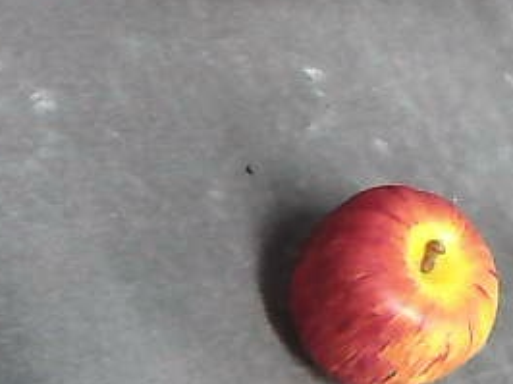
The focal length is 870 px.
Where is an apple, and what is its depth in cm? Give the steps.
Position in the image: (396, 286)
Endpoints: (308, 350), (477, 232)
Size in pixels = sqrt((477 - 308)**2 + (350 - 232)**2) = 206 px
Actual size ~ 7.6 cm
Distance = focal length * actual size / size in pixels = 870 * 7.6 / 206 = 32.1 cm
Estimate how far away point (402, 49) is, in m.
0.440
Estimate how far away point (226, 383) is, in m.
0.315
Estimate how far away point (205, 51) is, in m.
0.372
